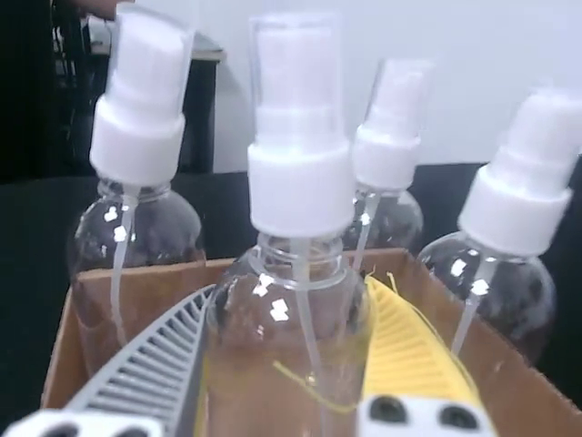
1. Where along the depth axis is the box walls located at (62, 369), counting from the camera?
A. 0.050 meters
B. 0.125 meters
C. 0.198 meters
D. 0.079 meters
B
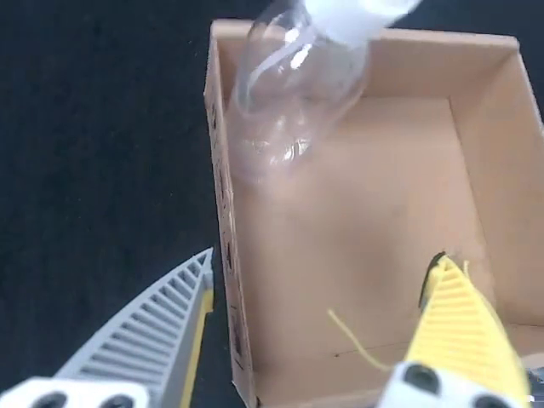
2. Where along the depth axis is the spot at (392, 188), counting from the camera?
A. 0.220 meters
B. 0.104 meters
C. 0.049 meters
A
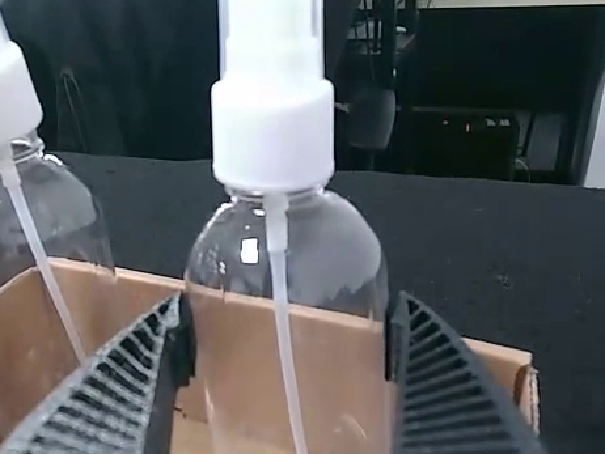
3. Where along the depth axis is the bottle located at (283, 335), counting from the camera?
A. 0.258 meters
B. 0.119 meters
B
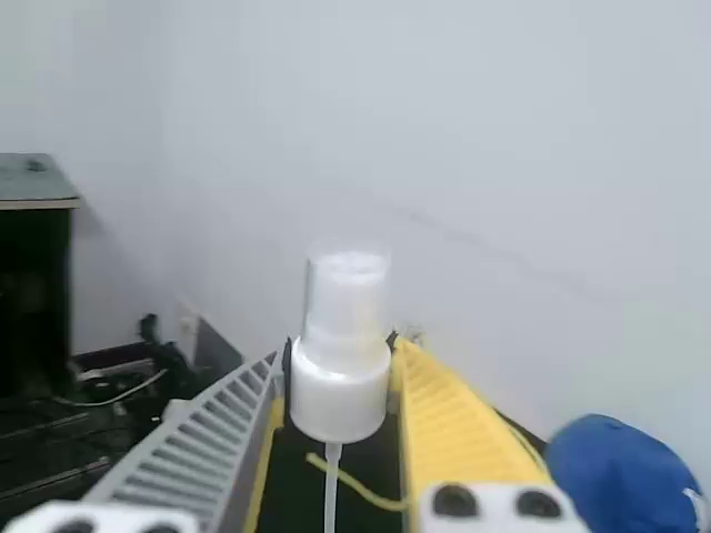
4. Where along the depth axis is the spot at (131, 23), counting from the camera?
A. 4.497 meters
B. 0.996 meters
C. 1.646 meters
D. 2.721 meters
C
